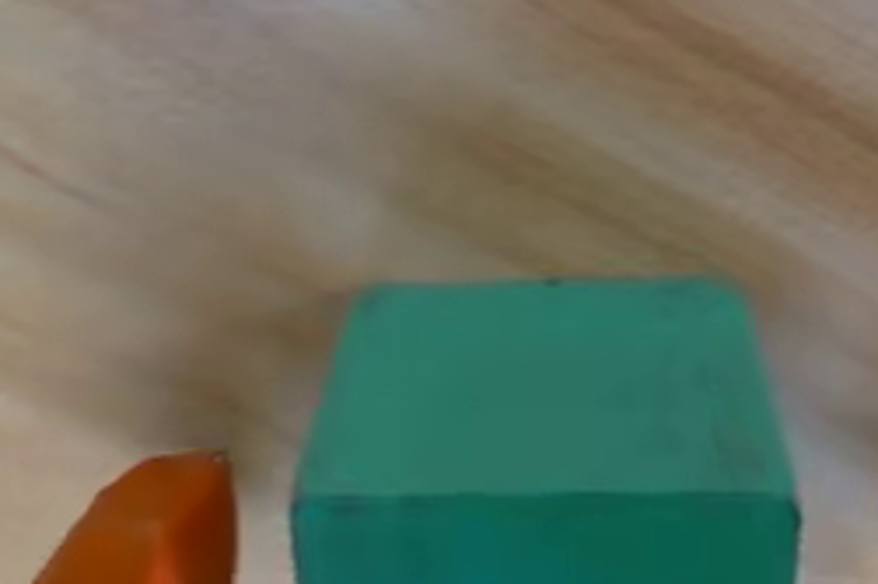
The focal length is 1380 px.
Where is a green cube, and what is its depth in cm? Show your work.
Location: (547, 519)
Edges: (299, 572), (796, 562)
Span in pixels = √((796 - 299)² + (572 - 562)²) = 497 px
True span ≈ 3.9 cm
Distance from the camera = focal length · true span / span in pixels = 1380 · 3.9 / 497 = 10.8 cm
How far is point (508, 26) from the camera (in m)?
0.13
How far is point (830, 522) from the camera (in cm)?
15.4
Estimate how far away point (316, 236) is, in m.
0.14
